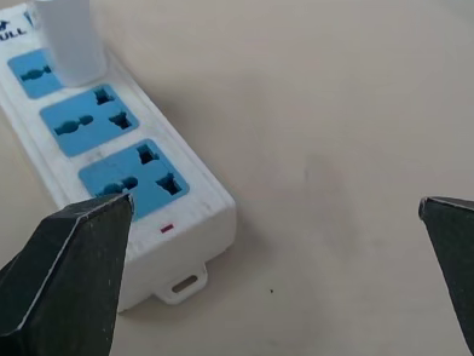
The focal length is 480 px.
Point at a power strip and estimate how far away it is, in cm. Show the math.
Position in the image: (97, 138)
Opposite edges: (42, 180), (159, 111)
Span in the image = sqrt((159 - 42)**2 + (180 - 111)**2) = 136 px
True span ~ 5.9 cm
Depth = focal length * true span / span in the image = 480 * 5.9 / 136 = 20.8 cm
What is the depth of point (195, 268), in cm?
20.0
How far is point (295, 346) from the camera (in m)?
0.183
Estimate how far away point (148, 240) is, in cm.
17.6
